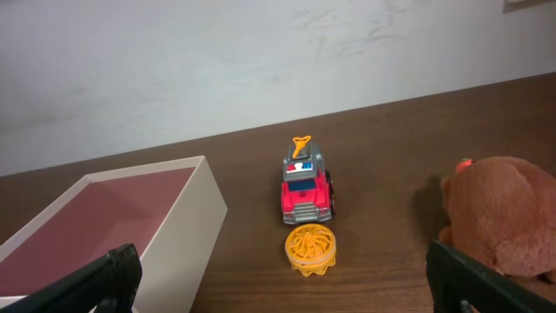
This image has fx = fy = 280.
Question: Was the camera aimed too far left to have the brown plush centred?
A: yes B: no
Answer: A

Question: To make space for a caption beside the brown plush, away from the red toy truck, should the image be padded on the left or right edge?
A: right B: left
Answer: A

Question: If the photo were read like a map with north at the top, which of the brown plush or the ribbed yellow plastic toy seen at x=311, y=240 would be further north?
A: the brown plush B: the ribbed yellow plastic toy
Answer: A

Question: A caption banner slides in from one edge of the photo. From which edge, top or bottom, must it come to cover the ribbed yellow plastic toy before the red toy truck?
A: top B: bottom
Answer: B

Question: If the brown plush is ranked as less distant from the camera than the red toy truck, is that ranking correct or wrong?
A: correct B: wrong
Answer: A

